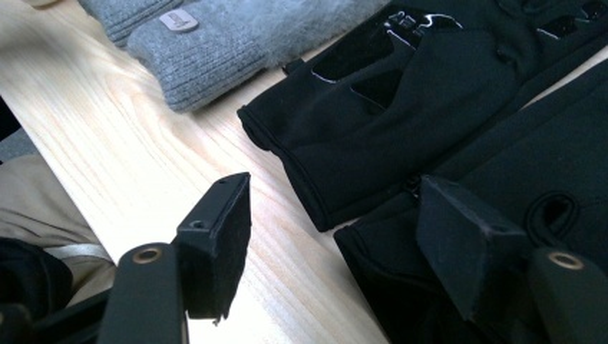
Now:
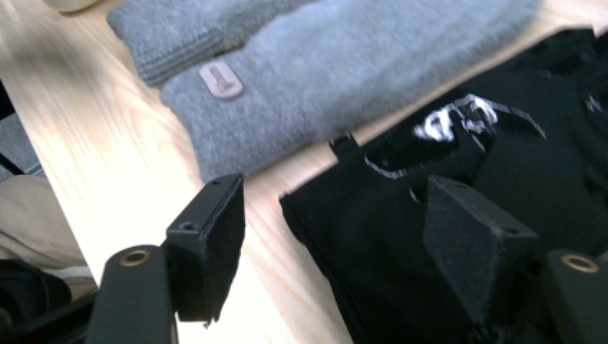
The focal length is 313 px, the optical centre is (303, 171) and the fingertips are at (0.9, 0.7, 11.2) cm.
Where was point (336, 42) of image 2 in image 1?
out of view
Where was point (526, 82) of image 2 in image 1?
out of view
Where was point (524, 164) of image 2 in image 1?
[446, 50]
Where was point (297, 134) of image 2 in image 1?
[249, 55]
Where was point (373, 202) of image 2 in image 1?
[318, 100]
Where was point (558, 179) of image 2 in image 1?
[475, 57]
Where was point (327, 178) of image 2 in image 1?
[278, 88]
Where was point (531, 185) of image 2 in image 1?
[452, 65]
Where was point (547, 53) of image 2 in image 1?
out of view
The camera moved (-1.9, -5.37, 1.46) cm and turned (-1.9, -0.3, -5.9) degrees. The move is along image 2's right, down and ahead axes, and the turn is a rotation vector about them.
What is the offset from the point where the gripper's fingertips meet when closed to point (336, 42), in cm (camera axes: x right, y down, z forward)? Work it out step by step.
In image 1: out of view, so can't triangulate
Depth ~ 16.9 cm
Right of the camera = (x - centre x) * depth / focal length = (336 - 303) * 16.9 / 313 = 1.8 cm
Down from the camera = (y - centre y) * depth / focal length = (42 - 171) * 16.9 / 313 = -7.0 cm
Offset = (right, down, depth) - fingertips = (1.8, -7.0, 16.9) - (0.9, 0.7, 11.2) = (0.9, -7.7, 5.7) cm
Between the fingers? no
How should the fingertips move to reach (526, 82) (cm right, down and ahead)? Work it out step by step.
In image 1: out of view, so can't triangulate
Depth ~ 15.2 cm
Right of the camera ~ 11.0 cm
Down from the camera ~ -4.4 cm
Offset = (right, down, depth) - fingertips = (11.0, -4.4, 15.2) - (0.9, 0.7, 11.2) = (10.1, -5.1, 4.0) cm
Between the fingers? no
